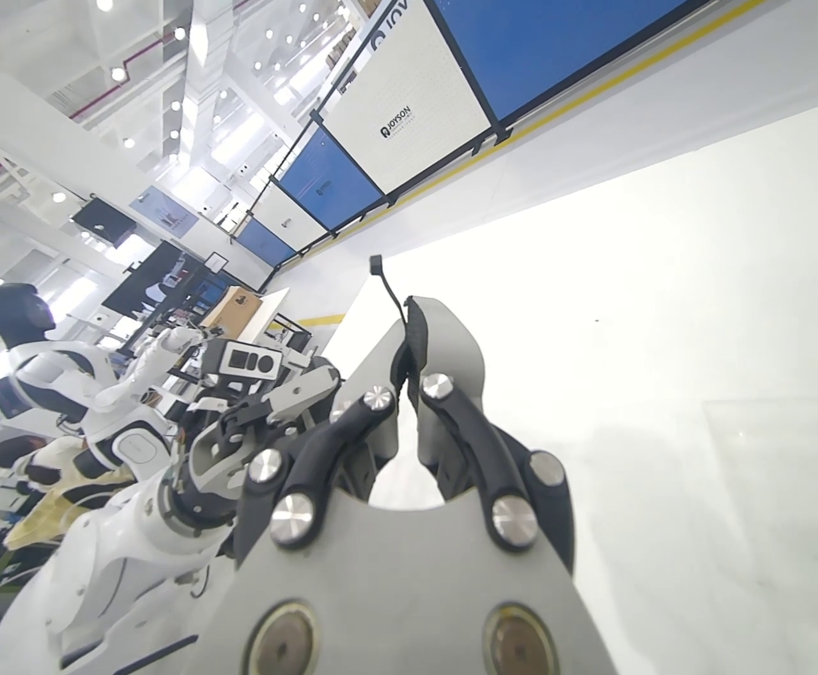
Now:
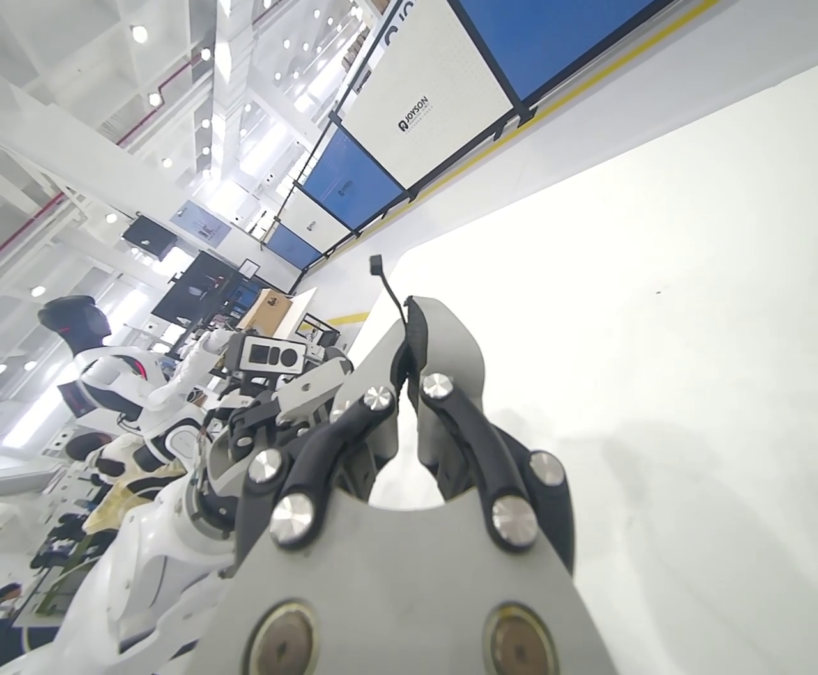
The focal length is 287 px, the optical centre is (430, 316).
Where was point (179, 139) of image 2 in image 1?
[145, 119]
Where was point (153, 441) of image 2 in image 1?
[98, 445]
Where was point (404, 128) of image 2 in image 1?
[386, 134]
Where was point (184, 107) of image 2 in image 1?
[152, 86]
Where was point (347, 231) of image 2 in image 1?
[324, 231]
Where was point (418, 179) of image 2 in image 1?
[398, 186]
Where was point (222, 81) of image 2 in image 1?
[197, 64]
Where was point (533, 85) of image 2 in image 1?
[511, 107]
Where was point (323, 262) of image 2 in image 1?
[296, 260]
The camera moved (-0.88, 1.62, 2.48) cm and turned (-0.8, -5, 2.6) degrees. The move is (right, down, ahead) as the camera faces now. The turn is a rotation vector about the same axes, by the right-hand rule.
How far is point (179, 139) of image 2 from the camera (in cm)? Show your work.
Same point in image 1: (145, 119)
Lens distortion: small
With the camera's turn undone = (145, 119) rotated by (0.8, 5, -2.6) degrees = (181, 141)
Parallax in x = 181 - 179 = 2 px, too small to triangulate
Estimated depth ≈ 429.6 cm
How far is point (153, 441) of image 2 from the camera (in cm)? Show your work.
Same point in image 1: (98, 445)
Lens distortion: small
With the camera's turn undone = (98, 445) rotated by (0.8, 5, -2.6) degrees = (158, 442)
Parallax in x = 158 - 153 = 5 px, too small to triangulate
Estimated depth ≈ 107.5 cm
